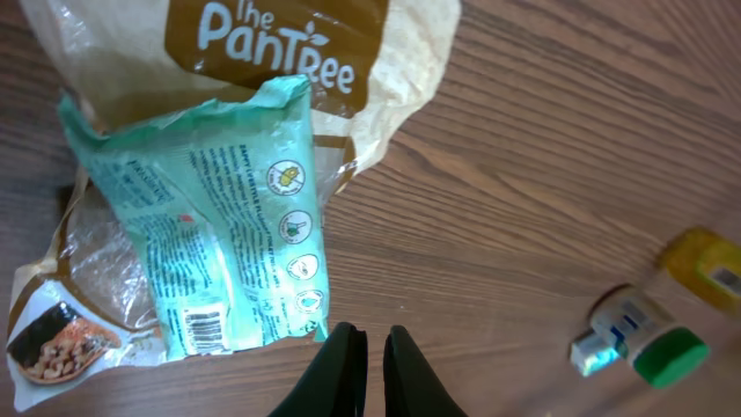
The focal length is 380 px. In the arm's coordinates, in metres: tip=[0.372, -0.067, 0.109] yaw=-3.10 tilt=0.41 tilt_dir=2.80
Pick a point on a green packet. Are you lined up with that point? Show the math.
Green packet: pixel (202, 174)
Where the gripper would land: (314, 221)
Gap right in the picture: about -0.032 m
Gap up in the picture: about 0.023 m
Picture right, in the arm's axes = (cos(yaw), sin(yaw)) = (cos(-3.10), sin(-3.10)) = (-0.999, -0.042)
Picture up, in the arm's axes = (-sin(yaw), cos(yaw)) = (0.042, -0.999)
Move = gap right * picture right + gap up * picture up = -0.032 * (-0.999, -0.042) + 0.023 * (0.042, -0.999) = (0.033, -0.022) m
New position = tip + move = (0.372, -0.067) + (0.033, -0.022) = (0.405, -0.089) m
Distance to move = sqrt(0.033^2 + (-0.022)^2) = 0.040 m
Lined up (within 0.02 m)? 0.040 >= 0.02, so no
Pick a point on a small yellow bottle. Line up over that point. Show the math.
Small yellow bottle: pixel (701, 258)
Where the gripper would land: (314, 221)
Gap right in the picture: about 0.395 m
Gap up in the picture: about -0.171 m
Picture right, in the arm's axes = (cos(yaw), sin(yaw)) = (cos(-3.10), sin(-3.10)) = (-0.999, -0.042)
Picture up, in the arm's axes = (-sin(yaw), cos(yaw)) = (0.042, -0.999)
Move = gap right * picture right + gap up * picture up = 0.395 * (-0.999, -0.042) + (-0.171) * (0.042, -0.999) = (-0.402, 0.154) m
New position = tip + move = (0.372, -0.067) + (-0.402, 0.154) = (-0.030, 0.087) m
Distance to move = sqrt((-0.402)^2 + 0.154^2) = 0.430 m
Lined up already (within 0.02 m)? 0.430 >= 0.02, so no
